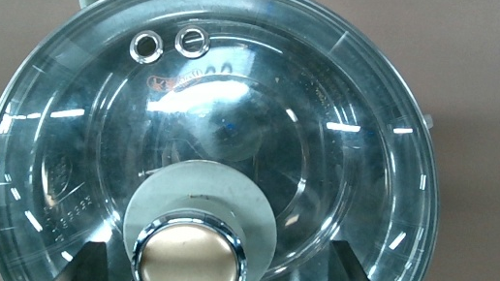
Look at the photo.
How much do the fingers need to go left or right to get in line with the lid seen at <63, 158>?
1: 0.094 meters right 2: 0.094 meters left
Answer:
2
How far does the camera sit from the lid seen at <63, 158>?
1: 0.067 meters 2: 0.100 meters 3: 0.148 meters 4: 0.218 meters
Answer:
4
